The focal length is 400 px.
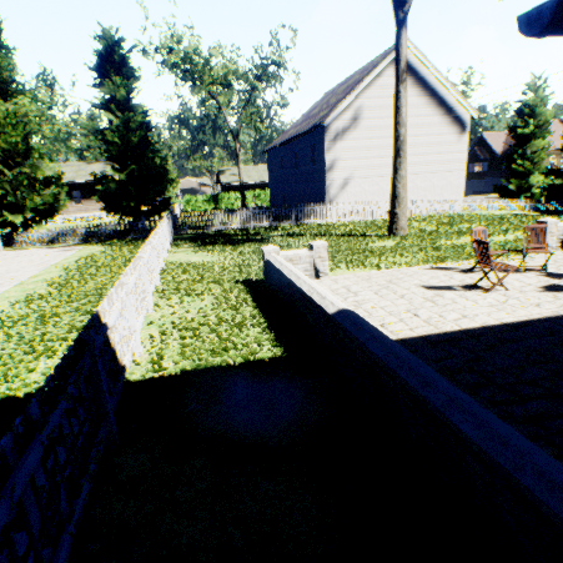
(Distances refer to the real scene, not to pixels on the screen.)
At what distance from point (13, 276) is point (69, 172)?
35.6 meters

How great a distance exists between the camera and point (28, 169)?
2533 centimetres

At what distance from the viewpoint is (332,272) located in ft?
40.0

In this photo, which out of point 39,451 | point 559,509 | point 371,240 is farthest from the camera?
point 371,240

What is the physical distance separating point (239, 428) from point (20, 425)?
2.42 metres

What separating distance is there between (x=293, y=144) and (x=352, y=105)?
8.21 meters

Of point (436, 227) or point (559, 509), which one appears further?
point (436, 227)

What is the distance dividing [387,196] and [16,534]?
28510 millimetres

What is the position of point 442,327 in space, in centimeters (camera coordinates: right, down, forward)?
(284, 85, 706)

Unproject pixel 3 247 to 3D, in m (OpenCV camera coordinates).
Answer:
(-16.04, -1.83, 23.10)

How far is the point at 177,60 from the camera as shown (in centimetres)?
4498

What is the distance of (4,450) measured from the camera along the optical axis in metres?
2.18

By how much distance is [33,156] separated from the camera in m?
25.6

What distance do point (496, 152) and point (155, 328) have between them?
83188 millimetres

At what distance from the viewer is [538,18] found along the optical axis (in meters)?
2.21

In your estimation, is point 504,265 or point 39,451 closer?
point 39,451

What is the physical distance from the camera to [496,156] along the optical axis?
76.9m

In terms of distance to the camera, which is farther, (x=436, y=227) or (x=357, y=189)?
(x=357, y=189)

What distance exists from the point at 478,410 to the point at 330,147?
84.0 ft

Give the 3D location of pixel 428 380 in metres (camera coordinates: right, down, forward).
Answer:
(1.33, 0.90, 3.55)

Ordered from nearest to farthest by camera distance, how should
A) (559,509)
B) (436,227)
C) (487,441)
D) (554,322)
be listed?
(559,509), (487,441), (554,322), (436,227)

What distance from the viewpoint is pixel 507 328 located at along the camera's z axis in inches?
268

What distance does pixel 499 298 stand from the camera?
27.7ft
